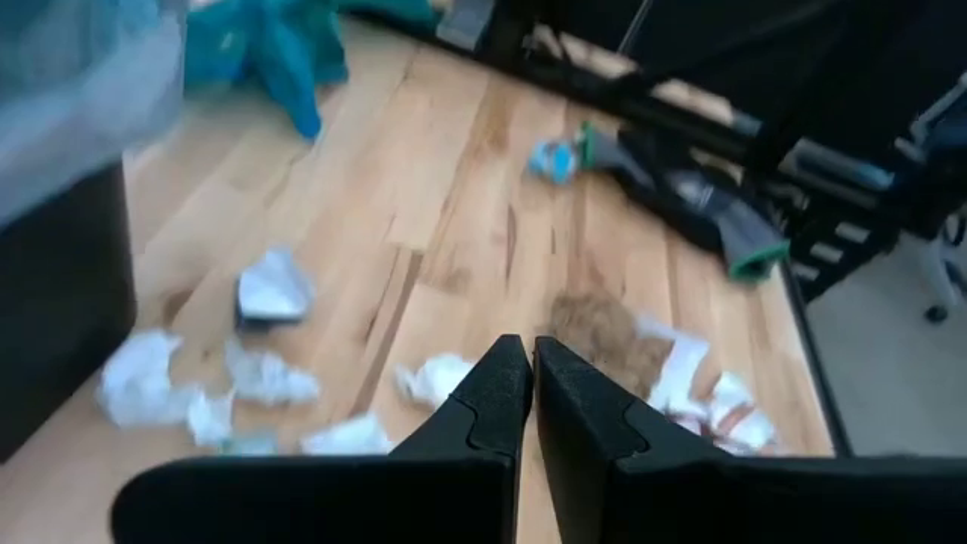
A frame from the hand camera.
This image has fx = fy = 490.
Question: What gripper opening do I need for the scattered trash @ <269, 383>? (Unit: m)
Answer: Close to 0.027 m.

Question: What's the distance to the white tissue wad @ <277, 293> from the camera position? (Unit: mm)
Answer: About 307 mm.

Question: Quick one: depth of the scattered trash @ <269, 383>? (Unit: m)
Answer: It's 0.273 m away.

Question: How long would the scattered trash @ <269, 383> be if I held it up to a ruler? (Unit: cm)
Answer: 5.8 cm end to end.

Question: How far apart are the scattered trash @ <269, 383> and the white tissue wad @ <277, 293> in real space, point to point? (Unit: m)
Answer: Around 0.060 m, point to point.

